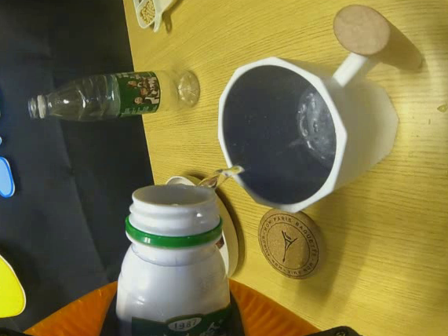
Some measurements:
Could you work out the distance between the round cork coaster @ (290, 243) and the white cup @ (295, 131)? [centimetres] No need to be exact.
13
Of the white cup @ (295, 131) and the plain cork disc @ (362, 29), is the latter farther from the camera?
Nope.
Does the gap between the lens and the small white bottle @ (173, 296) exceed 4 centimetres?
Yep.
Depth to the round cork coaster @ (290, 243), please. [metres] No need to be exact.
0.24
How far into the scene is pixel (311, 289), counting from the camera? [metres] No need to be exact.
0.23
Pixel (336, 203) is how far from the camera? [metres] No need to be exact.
0.20
